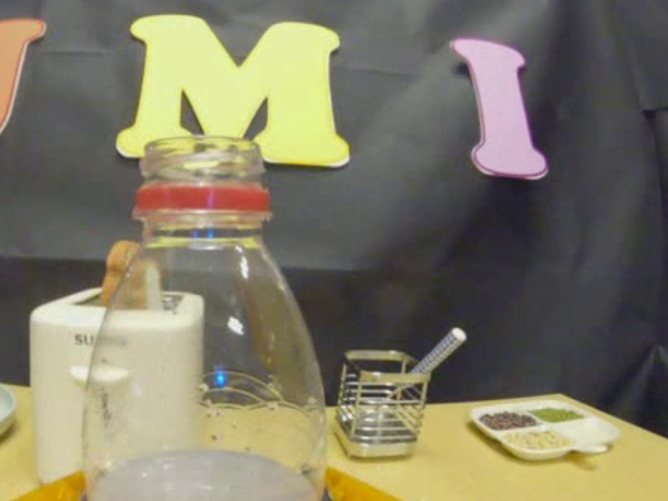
depth of the surface at (425,440)
Report lengths in centimetres. A rough figure will do. Somewhere near 47 centimetres.
Give me the depth of the surface at (536,355). Report lengths in centimetres. A rough figure will do. 77 centimetres from the camera.
Along the viewing direction, how far away is the surface at (288,83)? Report lengths in centimetres. A rough figure will do. Roughly 71 centimetres.
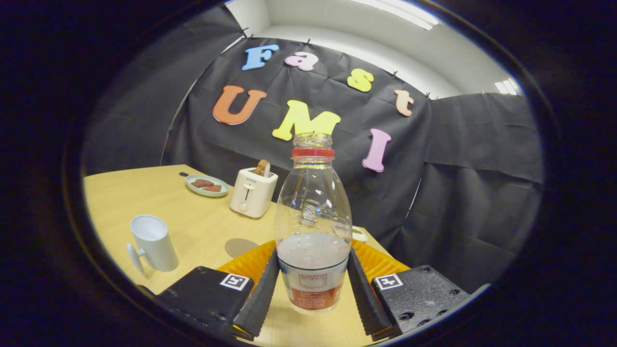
depth of the surface at (258,283)
Report lengths in centimetres. A rough figure will do. Somewhere near 7 centimetres.
Give me the depth of the surface at (366,258). Report lengths in centimetres. A rough figure will do. 10 centimetres from the camera.
Along the viewing direction, how far away is the surface at (295,109)? Report lengths in centimetres. A rough figure will do. Roughly 83 centimetres.
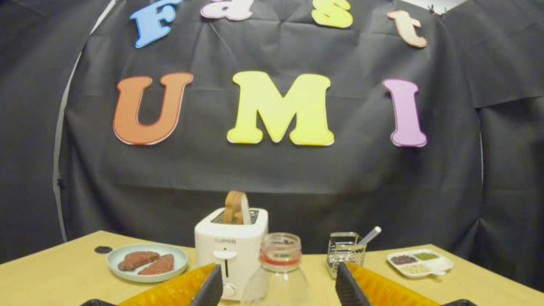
depth of the surface at (290,23)
Report lengths in centimetres. A rough figure will do. Somewhere near 83 centimetres.
Give me the depth of the surface at (155,150). Report lengths in centimetres. A rough figure will do. 73 centimetres from the camera.
Along the viewing direction, how far away is the surface at (249,101)? Report lengths in centimetres. A rough figure will do. Roughly 76 centimetres.
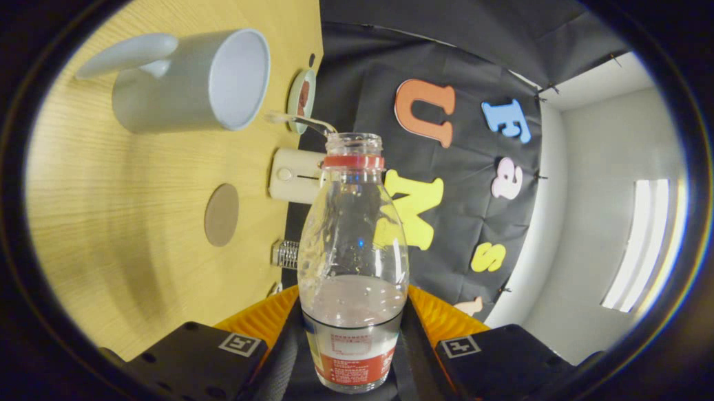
depth of the surface at (348,140)
Report lengths in centimetres. A rough figure will do. Somewhere near 10 centimetres.
Give me the depth of the surface at (175,205). Report lengths in centimetres. A rough figure will do. 17 centimetres from the camera.
Along the viewing direction, how far away is the surface at (363,295)? Report lengths in centimetres. A rough figure will do. Roughly 9 centimetres.
